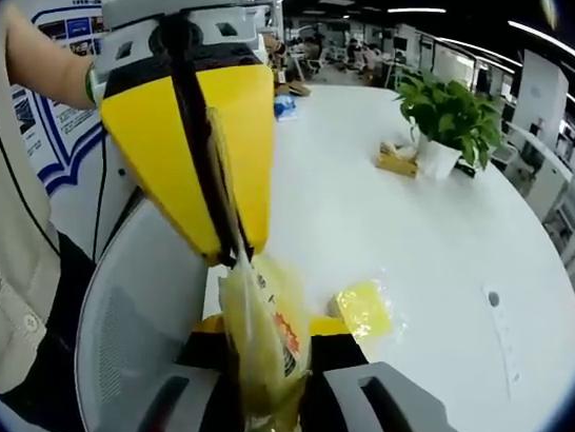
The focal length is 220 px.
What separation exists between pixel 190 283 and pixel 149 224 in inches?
5.22

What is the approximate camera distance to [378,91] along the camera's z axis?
1472 millimetres

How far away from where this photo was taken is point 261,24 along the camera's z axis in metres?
1.563

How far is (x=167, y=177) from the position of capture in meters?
0.042

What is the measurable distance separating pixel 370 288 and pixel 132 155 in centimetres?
35.9

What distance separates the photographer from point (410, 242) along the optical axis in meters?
0.436

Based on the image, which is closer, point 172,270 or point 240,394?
point 240,394

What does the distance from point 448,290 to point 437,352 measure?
13.4 cm

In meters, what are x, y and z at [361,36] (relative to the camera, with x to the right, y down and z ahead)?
(1.918, -4.385, 3.900)

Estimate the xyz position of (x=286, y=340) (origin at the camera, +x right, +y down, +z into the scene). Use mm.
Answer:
(0, 43, 68)

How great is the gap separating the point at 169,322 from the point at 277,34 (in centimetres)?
220.7

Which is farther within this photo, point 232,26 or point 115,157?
point 115,157

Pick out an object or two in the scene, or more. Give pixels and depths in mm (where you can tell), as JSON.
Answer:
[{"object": "white chair", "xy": [135, 333], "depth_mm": 237}, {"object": "potted plant", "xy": [450, 121], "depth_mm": 421}, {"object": "white table", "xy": [419, 238], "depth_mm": 444}, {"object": "yellow silicone block", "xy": [363, 310], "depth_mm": 300}, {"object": "clear plastic bag", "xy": [266, 357]}]

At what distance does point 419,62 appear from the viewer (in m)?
3.789

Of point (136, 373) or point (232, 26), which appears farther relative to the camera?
point (136, 373)

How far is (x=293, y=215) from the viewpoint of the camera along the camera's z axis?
0.504 m

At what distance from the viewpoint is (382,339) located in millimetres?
299

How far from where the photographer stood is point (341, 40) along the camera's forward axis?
13.499ft
